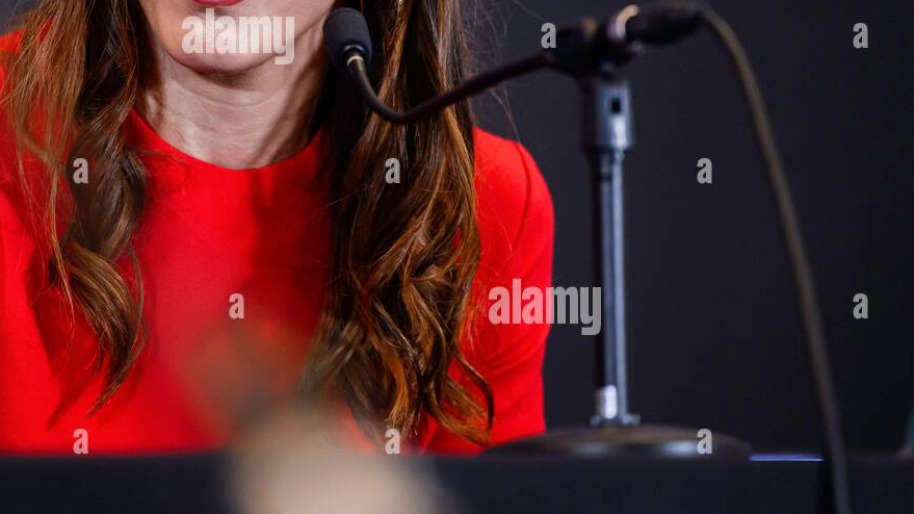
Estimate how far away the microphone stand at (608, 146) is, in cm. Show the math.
Endpoints: (580, 20), (580, 456)
True size: about 17.2 cm
Size in the image = 456 - 20 = 436 px
Focal length: about 4110 px
Distance from the camera = focal length * true size / size in the image = 4110 * 17.2 / 436 = 162.1 cm
